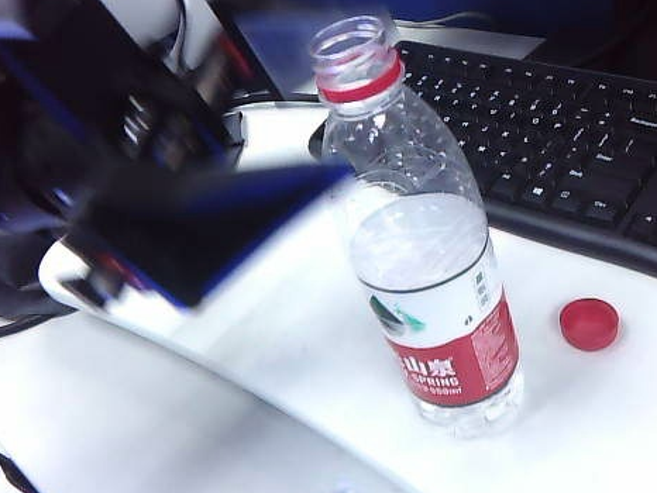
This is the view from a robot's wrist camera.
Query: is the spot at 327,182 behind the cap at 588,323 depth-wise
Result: No.
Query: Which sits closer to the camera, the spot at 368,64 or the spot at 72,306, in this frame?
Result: The spot at 368,64.
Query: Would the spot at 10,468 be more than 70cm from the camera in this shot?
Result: Yes.
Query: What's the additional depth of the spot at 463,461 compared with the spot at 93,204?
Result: Approximately 12.2cm.
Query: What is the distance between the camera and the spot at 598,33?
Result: Approximately 55.4cm.
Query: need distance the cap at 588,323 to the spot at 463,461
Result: Approximately 10.8cm.
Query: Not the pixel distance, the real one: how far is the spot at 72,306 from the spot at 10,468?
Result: Approximately 58.5cm.
